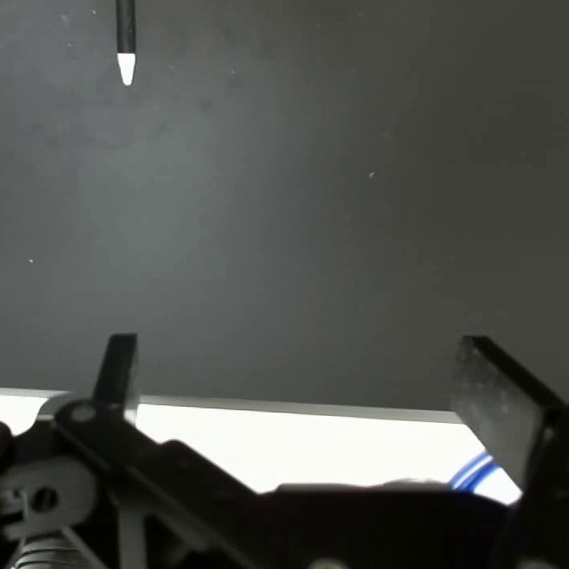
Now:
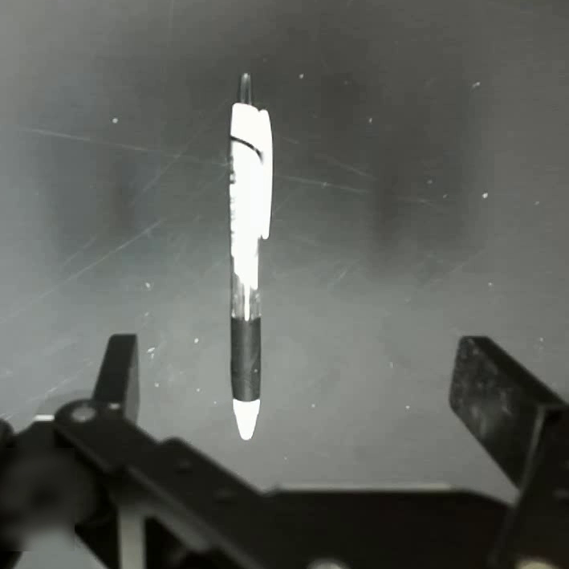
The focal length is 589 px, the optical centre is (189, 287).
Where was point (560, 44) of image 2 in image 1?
out of view
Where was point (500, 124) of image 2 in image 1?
out of view
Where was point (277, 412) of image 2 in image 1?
[147, 69]
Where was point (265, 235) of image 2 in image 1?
out of view
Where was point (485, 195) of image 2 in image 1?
out of view
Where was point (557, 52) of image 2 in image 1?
out of view
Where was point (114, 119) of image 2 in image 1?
out of view
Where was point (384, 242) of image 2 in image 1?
out of view
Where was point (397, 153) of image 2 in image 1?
out of view
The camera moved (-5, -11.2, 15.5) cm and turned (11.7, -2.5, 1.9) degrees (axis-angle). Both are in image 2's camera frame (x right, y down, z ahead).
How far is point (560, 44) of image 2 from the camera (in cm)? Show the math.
In image 1: out of view, so can't triangulate
Estimated depth ≈ 20.0 cm
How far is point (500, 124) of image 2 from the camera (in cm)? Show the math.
In image 1: out of view, so can't triangulate
Estimated depth ≈ 20.8 cm
